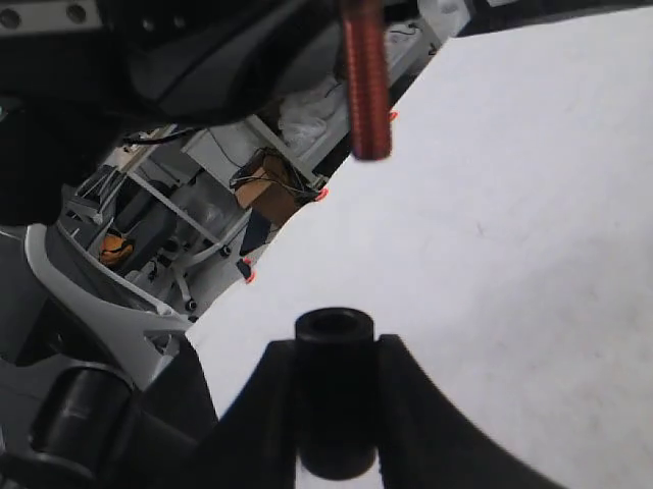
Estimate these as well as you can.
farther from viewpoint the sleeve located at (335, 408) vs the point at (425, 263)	the point at (425, 263)
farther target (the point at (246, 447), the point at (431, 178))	the point at (431, 178)
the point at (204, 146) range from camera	97.2in
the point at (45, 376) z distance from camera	17.0in
